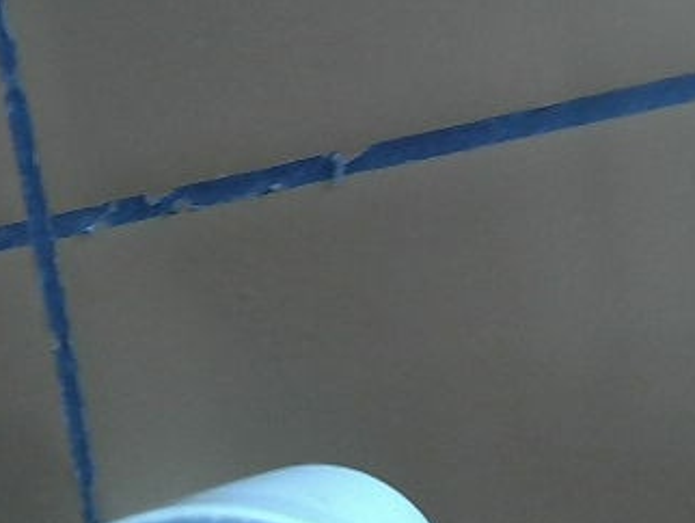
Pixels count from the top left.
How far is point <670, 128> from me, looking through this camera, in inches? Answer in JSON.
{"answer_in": 13.6}

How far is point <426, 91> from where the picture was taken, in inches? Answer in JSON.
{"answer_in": 14.4}

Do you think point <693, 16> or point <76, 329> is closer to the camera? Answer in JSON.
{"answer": "point <693, 16>"}

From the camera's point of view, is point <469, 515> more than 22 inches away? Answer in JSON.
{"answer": false}

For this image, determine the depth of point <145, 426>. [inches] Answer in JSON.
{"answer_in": 15.8}

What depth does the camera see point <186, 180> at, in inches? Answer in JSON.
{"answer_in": 15.4}

